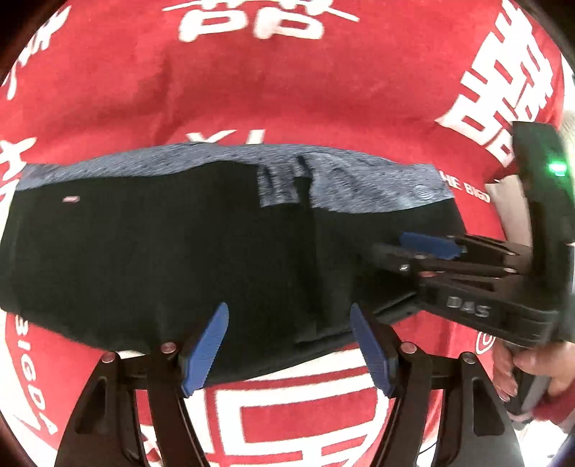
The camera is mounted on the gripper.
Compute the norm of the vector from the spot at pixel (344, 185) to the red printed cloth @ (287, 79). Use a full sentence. Between the spot at pixel (344, 185) and the red printed cloth @ (287, 79), the distance is 139 millimeters.
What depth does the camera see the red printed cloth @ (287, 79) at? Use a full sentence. Seen from the camera, the red printed cloth @ (287, 79) lies at a depth of 193 millimeters.
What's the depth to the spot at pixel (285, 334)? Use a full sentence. Along the camera's viewing axis, the spot at pixel (285, 334) is 149 millimeters out.
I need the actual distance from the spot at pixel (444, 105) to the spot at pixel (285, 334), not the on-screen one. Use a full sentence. Measured in 3D, the distance from the spot at pixel (444, 105) to the spot at pixel (285, 334) is 347 millimeters.
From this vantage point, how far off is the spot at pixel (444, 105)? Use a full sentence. Looking through the camera, the spot at pixel (444, 105) is about 208 millimeters away.
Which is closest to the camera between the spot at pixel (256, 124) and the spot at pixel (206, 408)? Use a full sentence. Between the spot at pixel (256, 124) and the spot at pixel (206, 408), the lens is nearest to the spot at pixel (206, 408).
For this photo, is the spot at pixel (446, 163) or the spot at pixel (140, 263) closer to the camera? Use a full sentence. Weighing the spot at pixel (446, 163) against the spot at pixel (140, 263) for camera distance, the nearer is the spot at pixel (140, 263).
